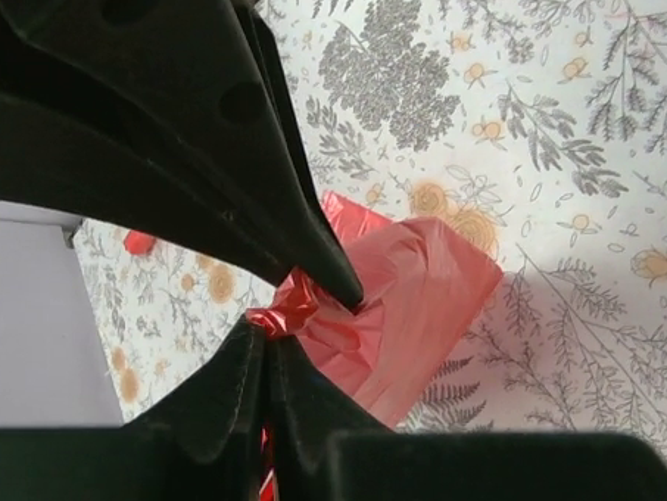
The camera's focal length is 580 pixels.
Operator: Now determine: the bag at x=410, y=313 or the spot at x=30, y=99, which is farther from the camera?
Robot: bag at x=410, y=313
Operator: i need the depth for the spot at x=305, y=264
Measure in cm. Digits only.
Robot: 13.5
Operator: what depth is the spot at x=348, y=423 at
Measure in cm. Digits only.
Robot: 8.0
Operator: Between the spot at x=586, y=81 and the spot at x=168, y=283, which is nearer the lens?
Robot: spot at x=586, y=81
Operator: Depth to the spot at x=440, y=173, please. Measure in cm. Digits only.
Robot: 44.0
